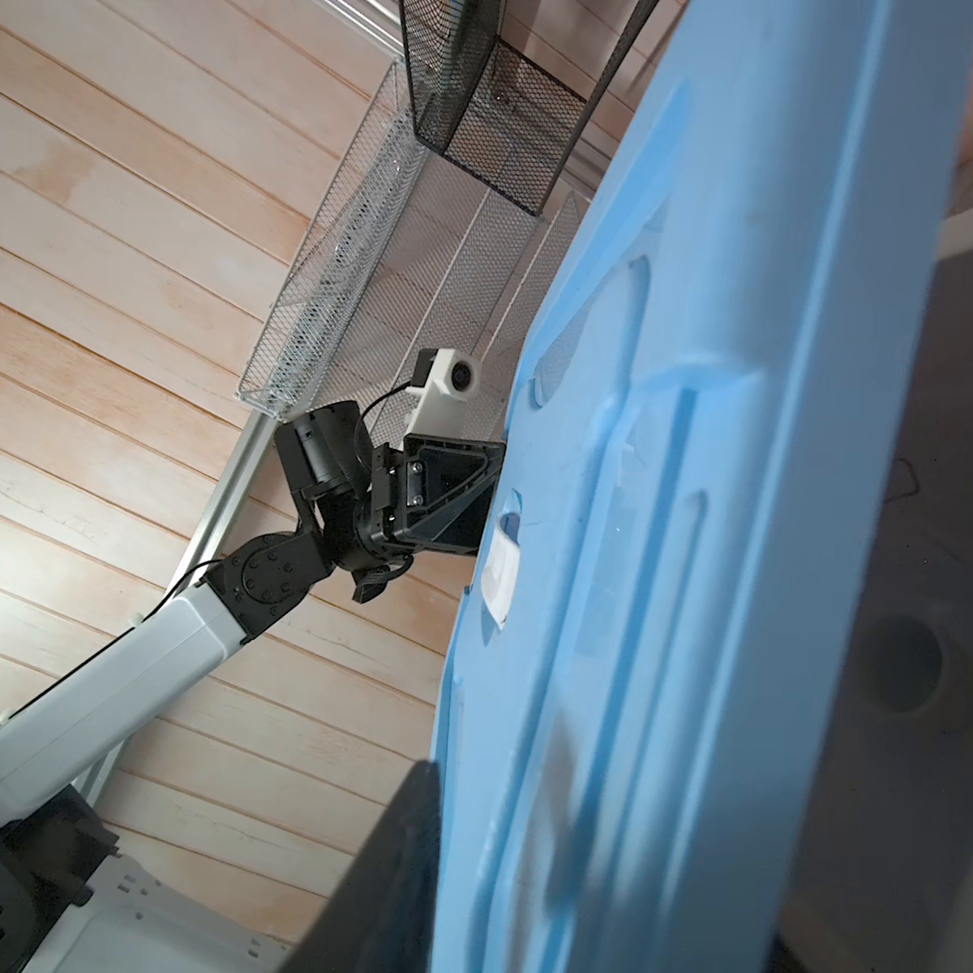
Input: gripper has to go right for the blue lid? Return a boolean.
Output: True
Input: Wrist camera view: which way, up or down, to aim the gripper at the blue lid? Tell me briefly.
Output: The gripper should go up.
